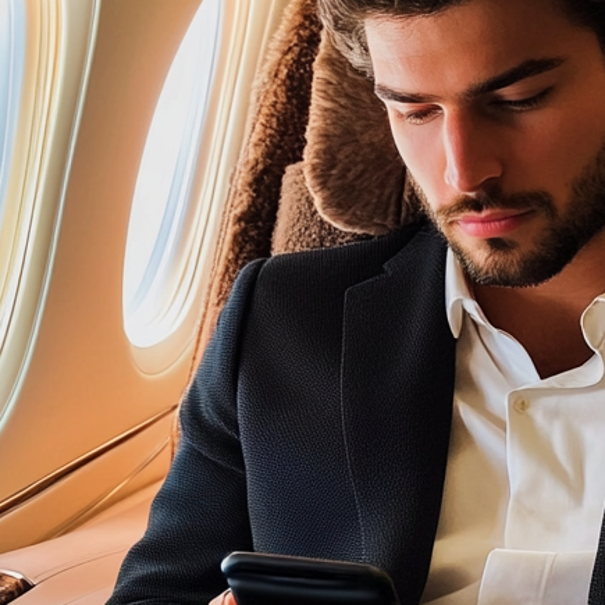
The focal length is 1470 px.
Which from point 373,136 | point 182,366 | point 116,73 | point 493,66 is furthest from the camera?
point 182,366

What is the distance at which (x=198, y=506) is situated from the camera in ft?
5.11

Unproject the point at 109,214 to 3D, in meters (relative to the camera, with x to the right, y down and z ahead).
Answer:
(-0.39, -0.17, 2.97)

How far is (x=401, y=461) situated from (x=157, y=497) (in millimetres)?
343

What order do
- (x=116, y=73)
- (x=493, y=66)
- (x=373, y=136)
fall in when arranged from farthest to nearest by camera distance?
1. (x=116, y=73)
2. (x=373, y=136)
3. (x=493, y=66)

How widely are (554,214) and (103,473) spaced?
1968 millimetres

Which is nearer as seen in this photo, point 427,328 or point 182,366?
point 427,328

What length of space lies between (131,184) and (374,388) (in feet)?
5.41

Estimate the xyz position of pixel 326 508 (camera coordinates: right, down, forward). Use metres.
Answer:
(0.02, 0.20, 1.44)

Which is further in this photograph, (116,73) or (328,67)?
(116,73)

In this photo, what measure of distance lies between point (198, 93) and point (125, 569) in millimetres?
2185

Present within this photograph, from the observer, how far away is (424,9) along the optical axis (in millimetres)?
1372

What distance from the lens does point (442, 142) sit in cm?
140

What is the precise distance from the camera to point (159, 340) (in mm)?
3540

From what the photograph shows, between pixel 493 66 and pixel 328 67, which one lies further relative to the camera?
pixel 328 67

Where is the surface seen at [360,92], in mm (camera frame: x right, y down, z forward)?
(66, -235, 1682)

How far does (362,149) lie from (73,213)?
1.26 m

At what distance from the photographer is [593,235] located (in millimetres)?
1426

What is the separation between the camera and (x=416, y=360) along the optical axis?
57.6 inches

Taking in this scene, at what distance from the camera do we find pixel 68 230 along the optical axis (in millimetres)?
2823

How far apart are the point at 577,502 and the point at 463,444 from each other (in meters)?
0.13

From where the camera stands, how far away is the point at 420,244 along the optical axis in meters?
1.60

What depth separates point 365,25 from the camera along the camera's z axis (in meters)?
1.45
